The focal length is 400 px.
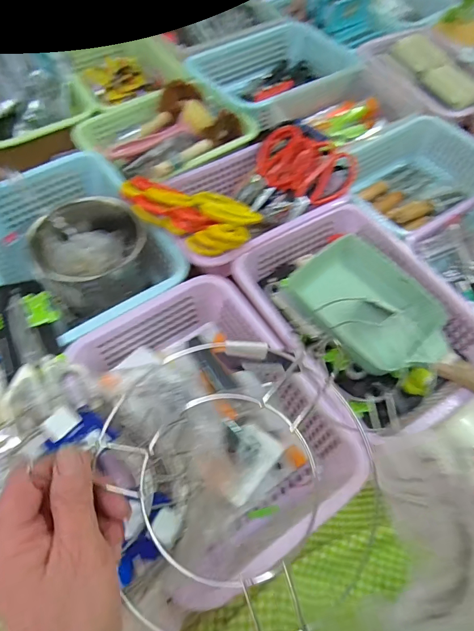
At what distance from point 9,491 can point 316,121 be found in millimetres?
922

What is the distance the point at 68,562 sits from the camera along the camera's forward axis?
20.5 centimetres

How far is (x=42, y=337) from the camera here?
518 millimetres

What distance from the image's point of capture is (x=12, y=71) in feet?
2.79

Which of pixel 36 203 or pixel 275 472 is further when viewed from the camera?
pixel 36 203

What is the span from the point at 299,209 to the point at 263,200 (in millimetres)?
66

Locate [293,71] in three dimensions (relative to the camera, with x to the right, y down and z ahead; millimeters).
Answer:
(141, -613, 1008)

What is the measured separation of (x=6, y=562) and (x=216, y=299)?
41.4cm

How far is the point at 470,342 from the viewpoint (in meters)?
0.56

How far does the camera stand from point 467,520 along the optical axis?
0.24 metres

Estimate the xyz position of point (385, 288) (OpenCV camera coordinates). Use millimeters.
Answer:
(216, -40, 585)

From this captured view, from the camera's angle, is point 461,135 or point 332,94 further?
point 332,94

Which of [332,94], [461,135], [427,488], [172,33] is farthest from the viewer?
[172,33]

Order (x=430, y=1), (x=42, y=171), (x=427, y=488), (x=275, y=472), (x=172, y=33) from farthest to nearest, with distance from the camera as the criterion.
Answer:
(x=430, y=1)
(x=172, y=33)
(x=42, y=171)
(x=275, y=472)
(x=427, y=488)

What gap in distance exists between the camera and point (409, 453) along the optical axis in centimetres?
27.1

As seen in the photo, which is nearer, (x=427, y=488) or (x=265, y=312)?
(x=427, y=488)

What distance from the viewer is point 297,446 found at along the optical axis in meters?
0.54

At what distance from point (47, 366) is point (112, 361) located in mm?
85

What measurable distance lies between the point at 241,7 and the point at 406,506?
3.920ft

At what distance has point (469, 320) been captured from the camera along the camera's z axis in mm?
560

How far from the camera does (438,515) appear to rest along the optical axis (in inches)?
9.87

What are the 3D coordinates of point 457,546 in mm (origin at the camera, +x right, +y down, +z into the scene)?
(132, 138, 240)

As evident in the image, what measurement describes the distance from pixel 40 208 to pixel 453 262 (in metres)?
0.70
